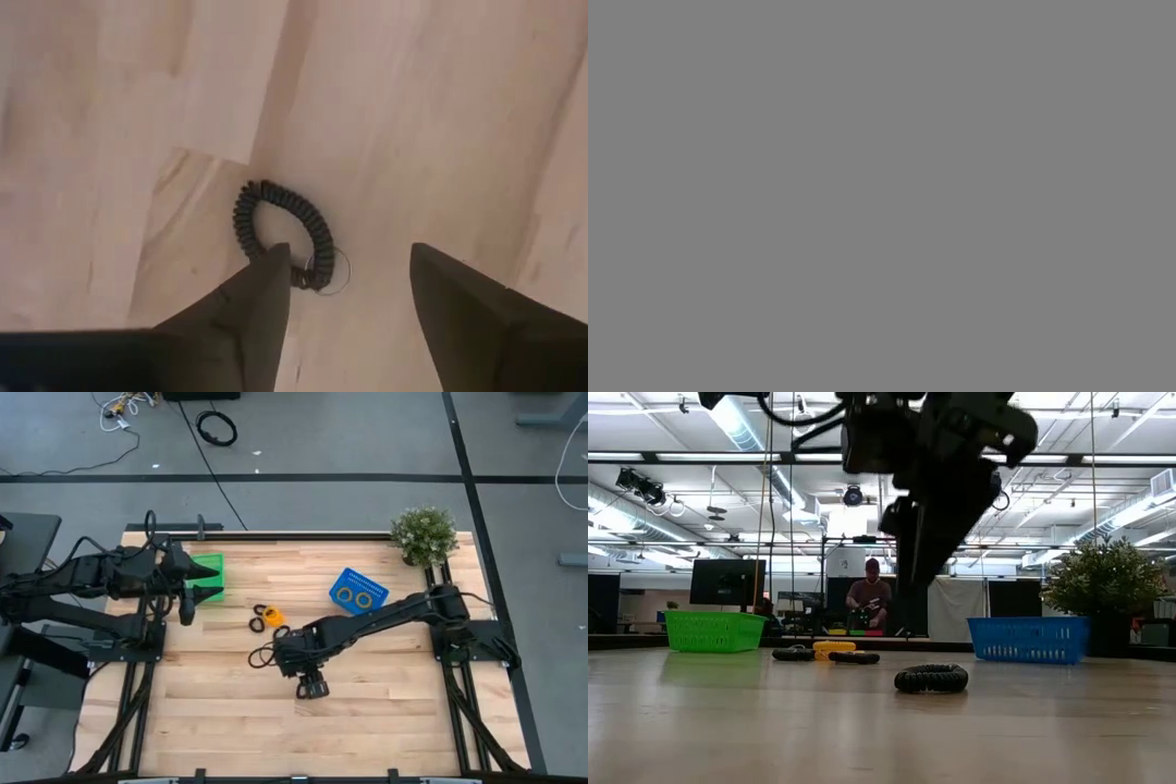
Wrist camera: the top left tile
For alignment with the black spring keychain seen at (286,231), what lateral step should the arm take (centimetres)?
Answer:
That's 2.8 cm left.
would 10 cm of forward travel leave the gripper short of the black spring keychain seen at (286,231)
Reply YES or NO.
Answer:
NO.
